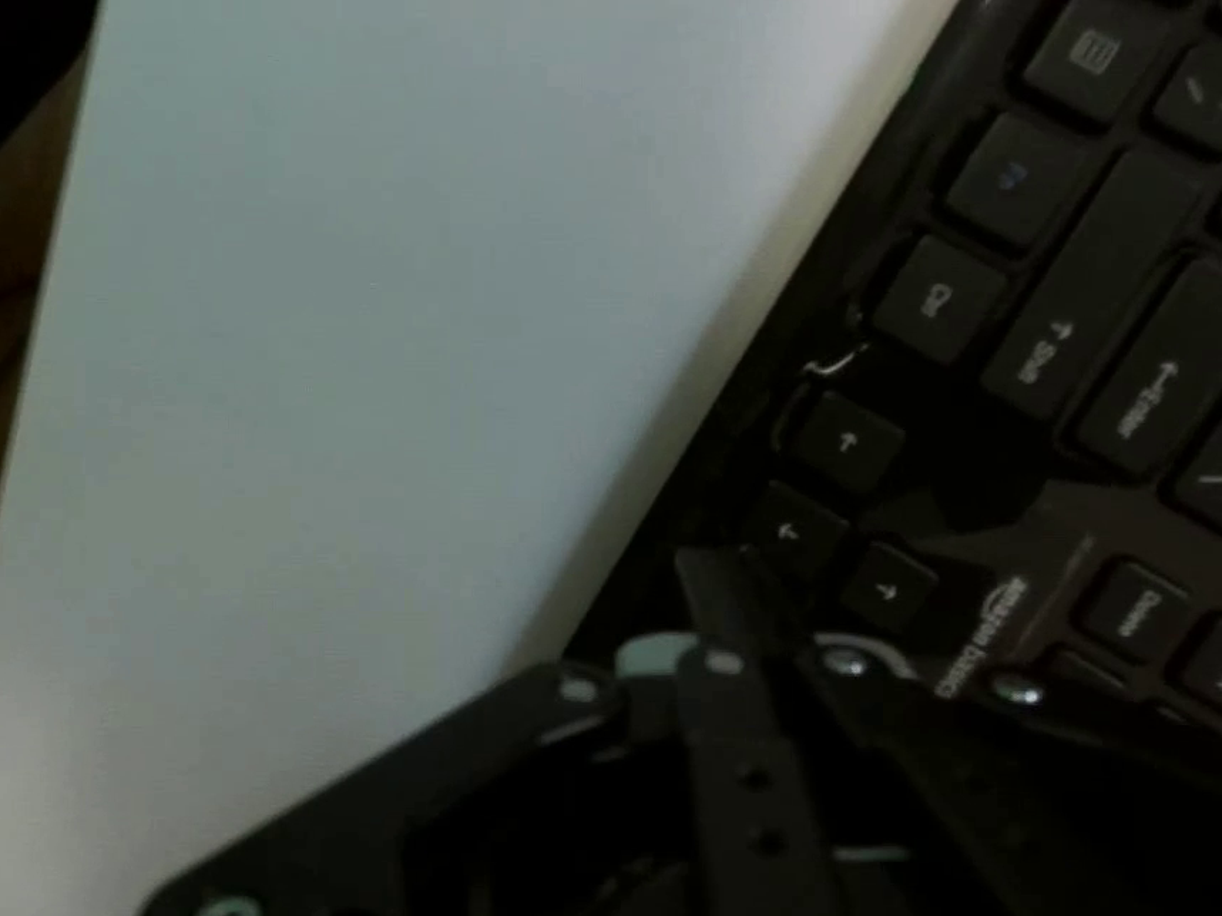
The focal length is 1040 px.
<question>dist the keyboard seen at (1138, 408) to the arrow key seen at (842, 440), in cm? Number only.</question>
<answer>5.0</answer>
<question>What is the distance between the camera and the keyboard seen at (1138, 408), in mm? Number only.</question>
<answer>181</answer>
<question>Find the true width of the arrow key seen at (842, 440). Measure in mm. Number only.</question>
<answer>17</answer>
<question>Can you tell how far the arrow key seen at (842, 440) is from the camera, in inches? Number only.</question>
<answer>7.5</answer>
